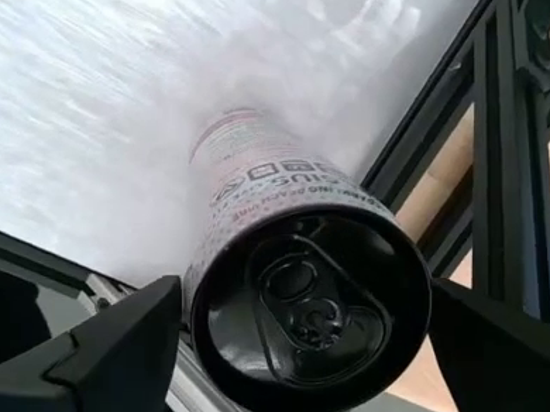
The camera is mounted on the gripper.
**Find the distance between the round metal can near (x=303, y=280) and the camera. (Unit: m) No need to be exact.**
0.10 metres

